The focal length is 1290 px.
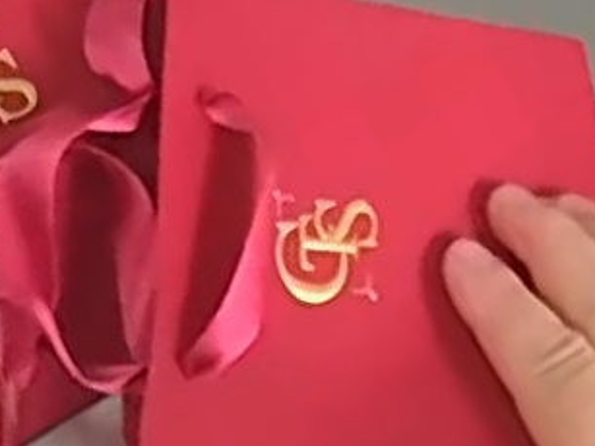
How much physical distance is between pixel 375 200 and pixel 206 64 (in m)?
0.060

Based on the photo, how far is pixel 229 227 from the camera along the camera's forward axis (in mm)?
316

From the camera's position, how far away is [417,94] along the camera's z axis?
353 millimetres

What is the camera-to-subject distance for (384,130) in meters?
0.345

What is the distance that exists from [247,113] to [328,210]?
1.35 inches

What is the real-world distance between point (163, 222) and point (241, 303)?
28 mm

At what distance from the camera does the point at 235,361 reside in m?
0.311

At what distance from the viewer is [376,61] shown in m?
0.346

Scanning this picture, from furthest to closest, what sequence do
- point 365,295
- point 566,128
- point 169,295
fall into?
point 566,128
point 365,295
point 169,295

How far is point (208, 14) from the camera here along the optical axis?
0.317 metres

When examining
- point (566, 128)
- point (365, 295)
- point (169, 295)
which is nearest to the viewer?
point (169, 295)

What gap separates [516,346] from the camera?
32.3 centimetres

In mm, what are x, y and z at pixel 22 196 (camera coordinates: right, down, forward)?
(-66, -6, 304)

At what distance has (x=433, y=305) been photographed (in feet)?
1.119

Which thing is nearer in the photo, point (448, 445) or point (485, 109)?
point (448, 445)

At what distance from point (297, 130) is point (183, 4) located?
4.4 centimetres

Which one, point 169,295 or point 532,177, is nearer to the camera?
point 169,295

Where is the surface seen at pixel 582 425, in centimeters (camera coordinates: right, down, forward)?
(6.5, 4.7, 31.0)

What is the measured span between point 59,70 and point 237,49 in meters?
0.052

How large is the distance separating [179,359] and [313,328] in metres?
0.039

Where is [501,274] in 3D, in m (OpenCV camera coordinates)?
(0.052, 0.013, 0.338)

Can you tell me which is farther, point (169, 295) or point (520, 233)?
point (520, 233)

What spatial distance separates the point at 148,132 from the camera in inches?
12.28
